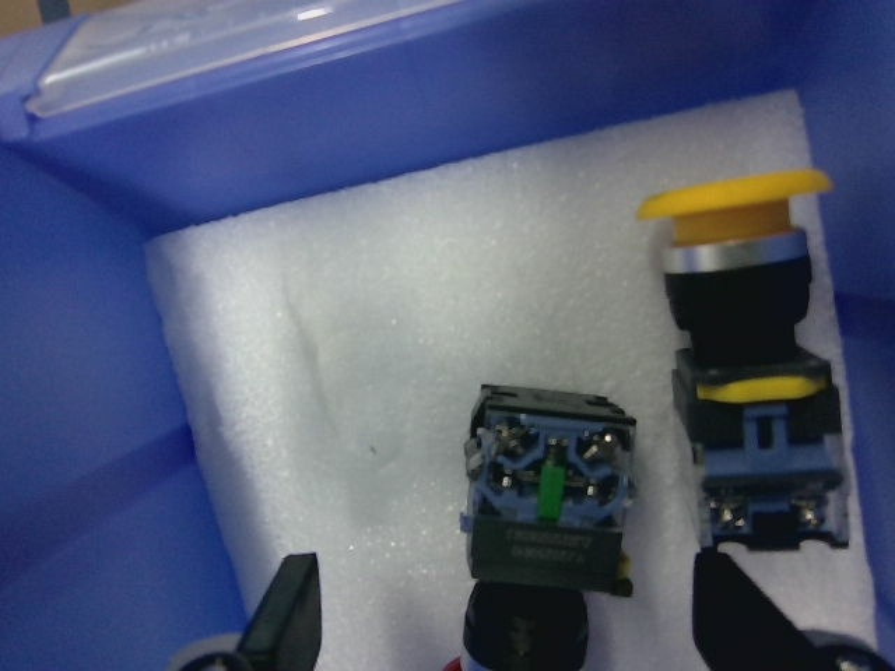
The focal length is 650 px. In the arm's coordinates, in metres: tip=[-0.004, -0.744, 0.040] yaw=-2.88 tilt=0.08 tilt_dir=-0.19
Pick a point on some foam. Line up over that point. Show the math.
Foam: at (340, 322)
Going straight down, the gripper lands at: (501, 570)
Offset right in the image ≈ -0.042 m
Offset up in the image ≈ 0.061 m
Image right, in the arm's axes = (cos(yaw), sin(yaw)) = (cos(-2.88), sin(-2.88)) = (-0.966, -0.259)
Image up, in the arm's axes = (-sin(yaw), cos(yaw)) = (0.259, -0.966)
Move = offset right × image right + offset up × image up = -0.042 × (-0.966, -0.259) + 0.061 × (0.259, -0.966) = (0.056, -0.048) m
Target = tip + move = (-0.004, -0.744) + (0.056, -0.048) = (0.052, -0.792) m
Length of the move = √(0.056² + (-0.048)²) = 0.074 m
Lined up to begin with (within 0.02 m)? 0.074 ≥ 0.02, so no
